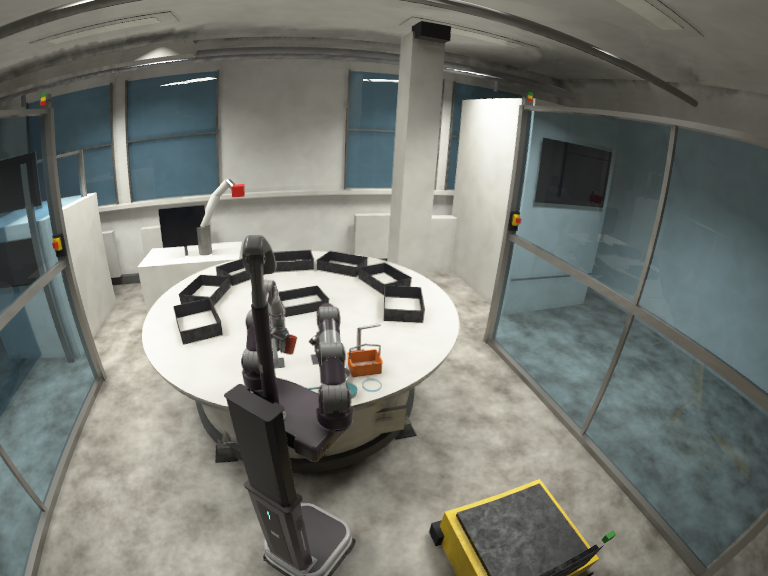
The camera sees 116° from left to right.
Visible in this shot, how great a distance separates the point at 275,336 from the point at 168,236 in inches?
125.94

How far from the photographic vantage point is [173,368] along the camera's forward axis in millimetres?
2055

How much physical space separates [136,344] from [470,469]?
3.73 m

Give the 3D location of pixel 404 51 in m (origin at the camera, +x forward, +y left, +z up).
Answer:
(3.424, -0.215, 2.479)

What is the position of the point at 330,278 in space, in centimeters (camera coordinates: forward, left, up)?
(345.6, 49.3, 8.8)

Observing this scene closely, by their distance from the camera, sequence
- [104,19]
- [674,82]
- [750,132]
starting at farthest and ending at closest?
[674,82] → [750,132] → [104,19]

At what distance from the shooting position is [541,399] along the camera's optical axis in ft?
10.79

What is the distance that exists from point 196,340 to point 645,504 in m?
3.49

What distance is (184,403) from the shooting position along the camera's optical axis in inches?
116.26

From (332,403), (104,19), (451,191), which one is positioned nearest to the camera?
(332,403)

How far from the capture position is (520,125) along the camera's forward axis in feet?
10.59

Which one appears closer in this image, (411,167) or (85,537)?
(85,537)

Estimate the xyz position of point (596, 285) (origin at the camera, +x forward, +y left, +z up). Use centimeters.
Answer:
(260.7, -164.4, 1.9)

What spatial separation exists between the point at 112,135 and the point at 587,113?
229.44 inches

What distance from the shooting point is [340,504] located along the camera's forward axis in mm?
2237

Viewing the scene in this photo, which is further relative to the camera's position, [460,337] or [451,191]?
[451,191]

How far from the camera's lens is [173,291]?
3.01 meters

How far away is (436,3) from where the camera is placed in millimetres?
2156

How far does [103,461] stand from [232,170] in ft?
13.72

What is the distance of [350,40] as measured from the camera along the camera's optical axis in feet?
15.37

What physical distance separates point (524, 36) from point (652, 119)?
257.3 cm

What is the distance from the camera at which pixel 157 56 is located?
11.231 ft

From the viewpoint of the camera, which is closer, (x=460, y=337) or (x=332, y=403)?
(x=332, y=403)
